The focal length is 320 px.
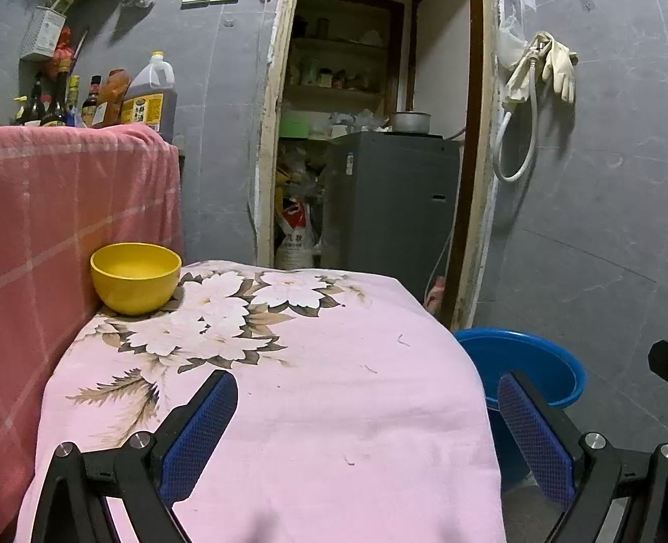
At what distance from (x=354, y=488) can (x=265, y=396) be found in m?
0.106

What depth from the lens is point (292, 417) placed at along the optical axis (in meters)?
0.227

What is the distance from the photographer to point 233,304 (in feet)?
1.336

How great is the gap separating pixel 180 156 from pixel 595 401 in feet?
4.364

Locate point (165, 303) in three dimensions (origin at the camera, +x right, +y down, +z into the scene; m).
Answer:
(-0.241, 0.043, 0.399)

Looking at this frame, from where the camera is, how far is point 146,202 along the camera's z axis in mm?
494

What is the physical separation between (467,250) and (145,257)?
0.989m

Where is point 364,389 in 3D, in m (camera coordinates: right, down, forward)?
(0.026, 0.104, 0.261)

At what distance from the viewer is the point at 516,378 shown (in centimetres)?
9.1

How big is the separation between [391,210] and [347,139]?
0.380m

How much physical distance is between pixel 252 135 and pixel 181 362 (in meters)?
0.681

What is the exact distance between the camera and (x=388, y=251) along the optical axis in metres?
1.358

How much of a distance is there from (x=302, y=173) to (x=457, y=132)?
86.8cm

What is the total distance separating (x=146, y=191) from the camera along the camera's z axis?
0.482m

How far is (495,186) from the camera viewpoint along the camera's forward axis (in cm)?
94.6

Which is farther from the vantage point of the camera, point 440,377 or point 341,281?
point 341,281

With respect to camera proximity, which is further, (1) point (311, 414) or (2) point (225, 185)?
(2) point (225, 185)

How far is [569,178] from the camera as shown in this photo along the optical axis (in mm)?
708

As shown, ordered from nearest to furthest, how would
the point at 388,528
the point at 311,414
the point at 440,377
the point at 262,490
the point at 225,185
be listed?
the point at 388,528, the point at 262,490, the point at 311,414, the point at 440,377, the point at 225,185

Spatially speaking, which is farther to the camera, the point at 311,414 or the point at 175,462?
the point at 311,414

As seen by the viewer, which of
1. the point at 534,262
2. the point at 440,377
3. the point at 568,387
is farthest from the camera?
the point at 534,262

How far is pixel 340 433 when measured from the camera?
8.57 inches

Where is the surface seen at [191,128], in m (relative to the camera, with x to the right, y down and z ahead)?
(-0.391, -0.384, 0.721)
